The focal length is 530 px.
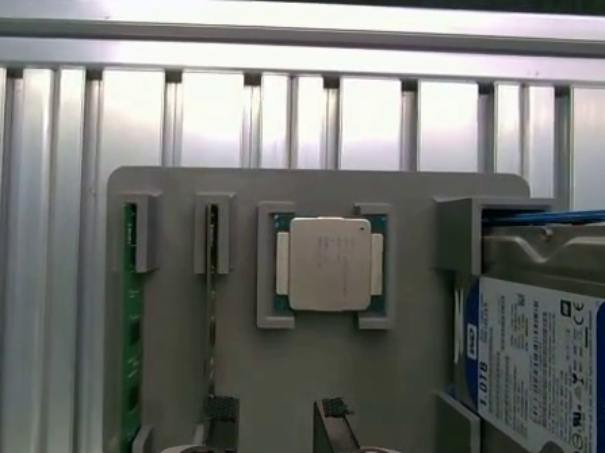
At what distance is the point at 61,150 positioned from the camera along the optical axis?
0.25 meters

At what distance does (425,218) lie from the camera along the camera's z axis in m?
0.27

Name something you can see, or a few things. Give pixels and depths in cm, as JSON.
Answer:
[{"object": "silver CPU", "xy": [329, 265], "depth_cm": 24.8}, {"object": "grey holder", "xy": [225, 196], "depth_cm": 23.5}, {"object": "blue-labelled hard drive", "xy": [548, 386], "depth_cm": 18.7}, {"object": "green ram", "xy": [129, 330], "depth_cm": 23.2}]

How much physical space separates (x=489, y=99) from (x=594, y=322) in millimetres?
152

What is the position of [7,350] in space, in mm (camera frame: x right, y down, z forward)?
(-143, 61, 246)

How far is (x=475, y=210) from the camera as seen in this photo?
0.23 metres

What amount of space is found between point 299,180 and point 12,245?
14.4 cm

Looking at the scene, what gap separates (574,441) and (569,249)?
59 millimetres

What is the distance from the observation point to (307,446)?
0.849ft

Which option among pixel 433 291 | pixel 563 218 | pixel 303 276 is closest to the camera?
pixel 563 218

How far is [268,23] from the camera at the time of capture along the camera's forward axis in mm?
265

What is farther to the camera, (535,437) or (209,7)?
(209,7)

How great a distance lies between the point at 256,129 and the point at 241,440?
152 millimetres

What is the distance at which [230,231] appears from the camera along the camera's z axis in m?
0.24

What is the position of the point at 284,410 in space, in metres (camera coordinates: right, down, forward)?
(-0.009, 0.088, 0.257)

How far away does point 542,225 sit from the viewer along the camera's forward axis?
20.3 centimetres

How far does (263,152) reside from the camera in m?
0.26

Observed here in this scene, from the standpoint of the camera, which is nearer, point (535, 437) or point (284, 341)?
point (535, 437)
